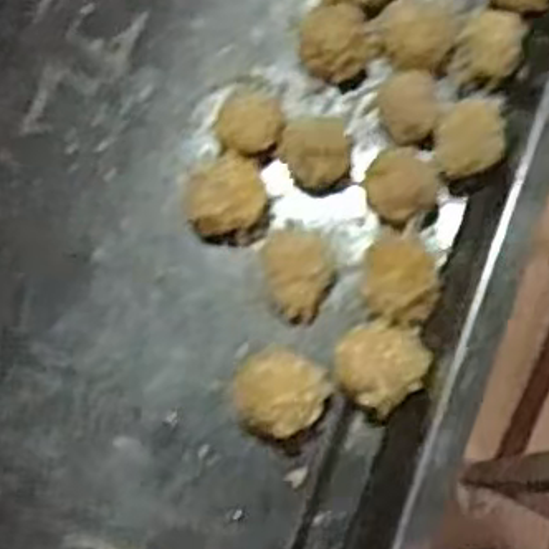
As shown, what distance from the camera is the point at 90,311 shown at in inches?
18.18

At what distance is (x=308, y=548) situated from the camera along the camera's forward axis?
1.406ft

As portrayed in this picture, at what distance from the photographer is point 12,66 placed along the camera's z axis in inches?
19.12

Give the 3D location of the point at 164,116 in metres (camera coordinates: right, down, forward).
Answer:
(-0.050, -0.072, 0.473)

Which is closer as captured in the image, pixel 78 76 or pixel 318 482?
pixel 318 482

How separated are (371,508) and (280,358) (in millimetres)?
73

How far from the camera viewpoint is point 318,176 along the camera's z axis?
0.445 meters

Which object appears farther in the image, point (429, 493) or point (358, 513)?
point (358, 513)

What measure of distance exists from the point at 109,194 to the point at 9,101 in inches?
2.57

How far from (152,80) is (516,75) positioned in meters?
0.166

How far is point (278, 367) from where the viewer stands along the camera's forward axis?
1.369 feet

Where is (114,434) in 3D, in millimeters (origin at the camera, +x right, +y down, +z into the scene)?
(-67, 67, 450)

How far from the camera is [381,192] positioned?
438 mm

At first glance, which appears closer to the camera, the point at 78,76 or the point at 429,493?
the point at 429,493

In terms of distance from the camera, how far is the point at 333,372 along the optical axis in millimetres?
429

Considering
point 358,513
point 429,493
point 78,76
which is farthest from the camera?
point 78,76

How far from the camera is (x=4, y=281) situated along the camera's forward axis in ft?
1.535

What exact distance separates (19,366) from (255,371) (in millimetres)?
110

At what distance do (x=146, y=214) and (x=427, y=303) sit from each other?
0.131 metres

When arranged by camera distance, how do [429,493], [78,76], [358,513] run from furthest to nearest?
[78,76] → [358,513] → [429,493]

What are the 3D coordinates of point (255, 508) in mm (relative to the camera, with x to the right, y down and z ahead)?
(-7, 96, 434)

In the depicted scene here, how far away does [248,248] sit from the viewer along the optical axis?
460mm

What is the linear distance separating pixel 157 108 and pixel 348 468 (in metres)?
0.182
